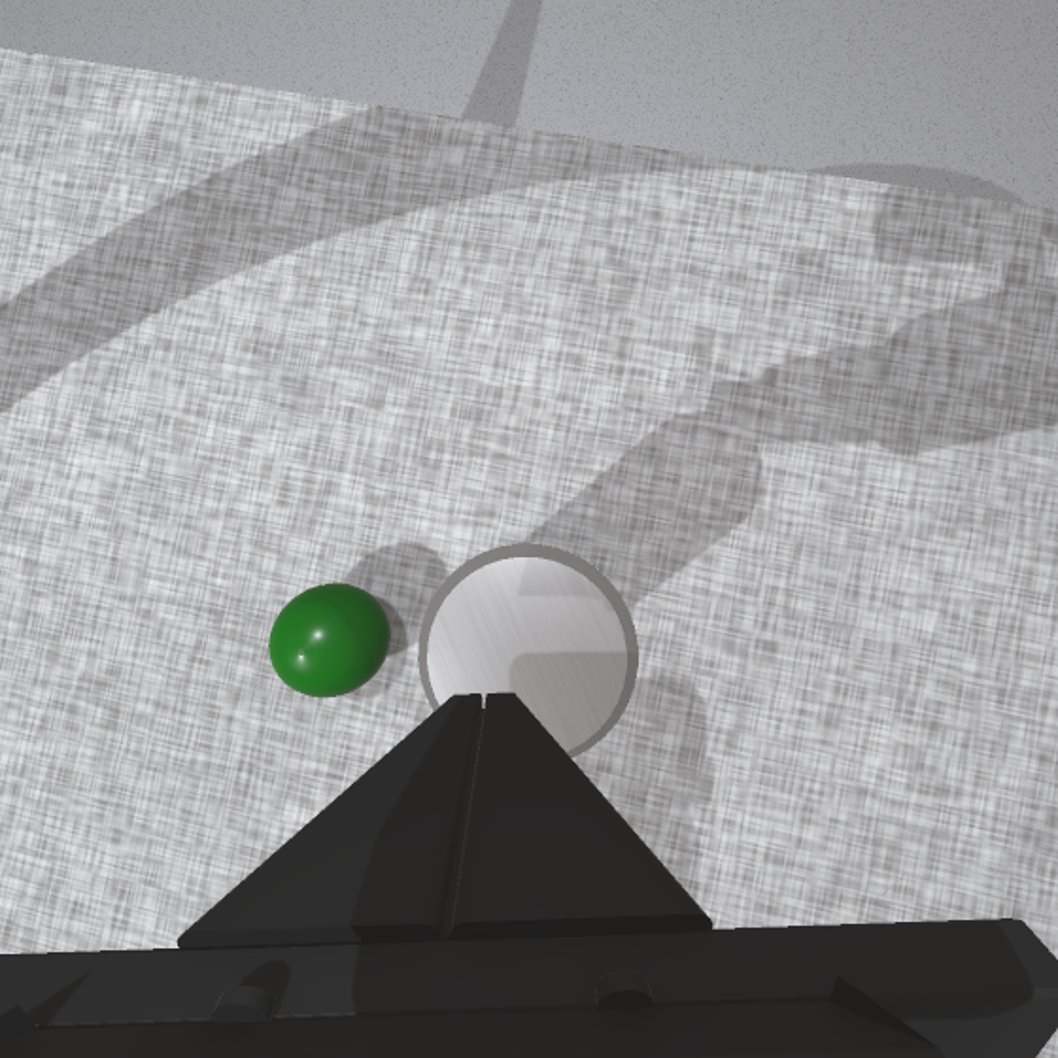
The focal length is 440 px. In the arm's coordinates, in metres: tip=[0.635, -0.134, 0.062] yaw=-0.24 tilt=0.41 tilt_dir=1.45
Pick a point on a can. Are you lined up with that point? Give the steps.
Can: at (533, 639)
Spot straight below the gripper: (506, 661)
Offset right in the image ≈ 0.008 m
Offset up in the image ≈ 0.006 m
Image right, in the arm's axes = (cos(yaw), sin(yaw)) = (cos(-0.24), sin(-0.24)) = (0.971, -0.238)
Image up, in the arm's axes = (-sin(yaw), cos(yaw)) = (0.238, 0.971)
Move = offset right · image right + offset up · image up = 0.008 · (0.971, -0.238) + 0.006 · (0.238, 0.971) = (0.009, 0.004) m
Goal = tip + move = (0.635, -0.134) + (0.009, 0.004) = (0.644, -0.130) m
Distance to move = √(0.009² + 0.004²) = 0.010 m
Lined up (within 0.02 m)? 0.010 < 0.02, so yes
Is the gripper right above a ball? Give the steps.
Ball: at (329, 641)
Spot straight below the gripper: (506, 661)
Offset right in the image ≈ -0.088 m
Offset up in the image ≈ -0.006 m, after correcting for the viewing angle (in raw pixels, the point is above the landing spot)
Image right, in the arm's axes = (cos(yaw), sin(yaw)) = (cos(-0.24), sin(-0.24)) = (0.971, -0.238)
Image up, in the arm's axes = (-sin(yaw), cos(yaw)) = (0.238, 0.971)
Move = offset right · image right + offset up · image up = -0.088 · (0.971, -0.238) + (-0.006) · (0.238, 0.971) = (-0.087, 0.015) m
Goal = tip + move = (0.635, -0.134) + (-0.087, 0.015) = (0.548, -0.119) m
Distance to move = √((-0.087)² + 0.015²) = 0.088 m
Lined up (within 0.02 m)? 0.088 ≥ 0.02, so no
